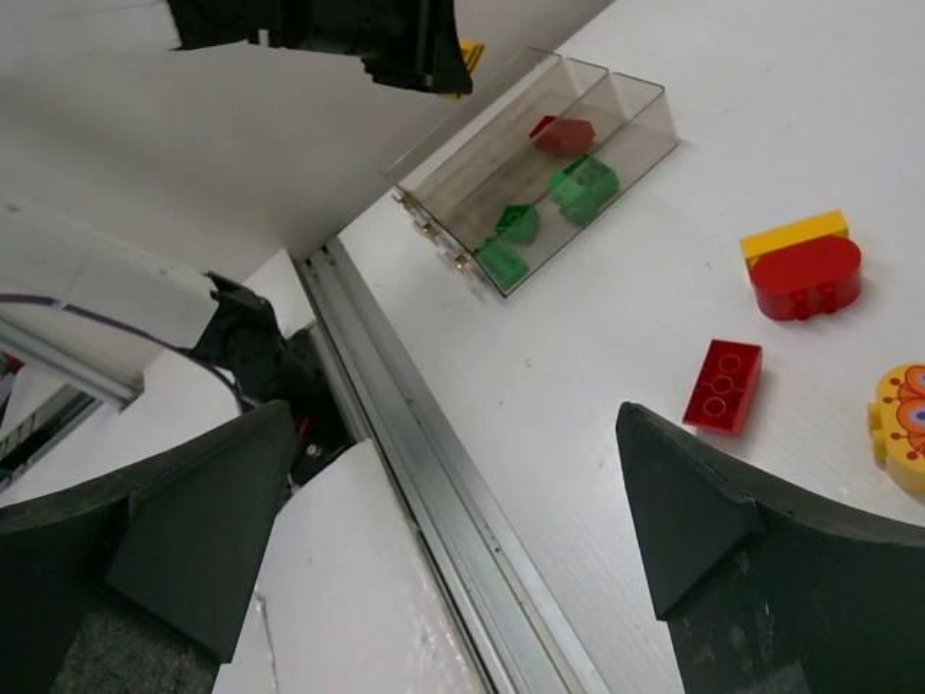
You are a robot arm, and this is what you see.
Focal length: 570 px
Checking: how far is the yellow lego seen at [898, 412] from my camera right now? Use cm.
29.0 cm
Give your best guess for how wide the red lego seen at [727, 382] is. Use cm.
3.4 cm
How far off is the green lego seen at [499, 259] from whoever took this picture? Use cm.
50.2 cm
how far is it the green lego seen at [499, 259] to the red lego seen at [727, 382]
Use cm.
22.3 cm
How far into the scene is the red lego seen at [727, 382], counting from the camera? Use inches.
14.2 in
